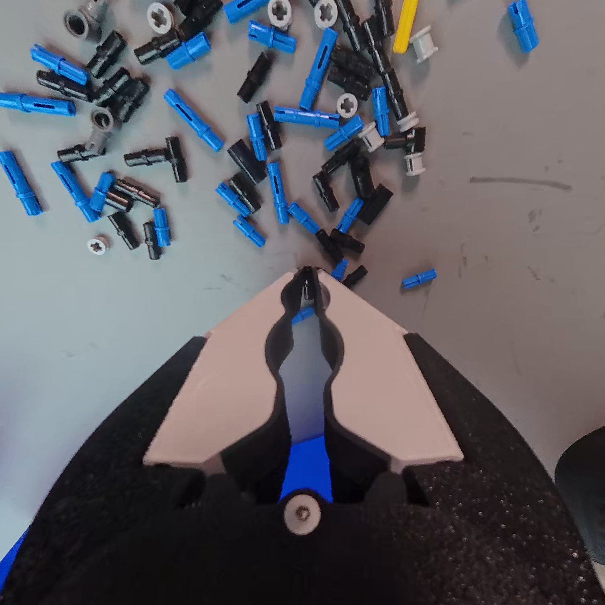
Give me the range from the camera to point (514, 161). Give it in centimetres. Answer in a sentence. From the viewpoint of this photo, point (514, 161) is 12.9 cm away.
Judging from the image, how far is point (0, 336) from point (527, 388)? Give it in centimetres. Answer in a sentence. The distance of point (0, 336) from point (527, 388) is about 29.5 cm.
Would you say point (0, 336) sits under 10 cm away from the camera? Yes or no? No.
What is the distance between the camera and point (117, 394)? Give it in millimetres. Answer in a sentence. The camera sees point (117, 394) at a depth of 194 mm.
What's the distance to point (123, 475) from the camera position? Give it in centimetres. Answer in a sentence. The distance from the camera to point (123, 475) is 6.2 cm.
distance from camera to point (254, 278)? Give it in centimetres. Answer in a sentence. Point (254, 278) appears at a camera distance of 15.7 cm.
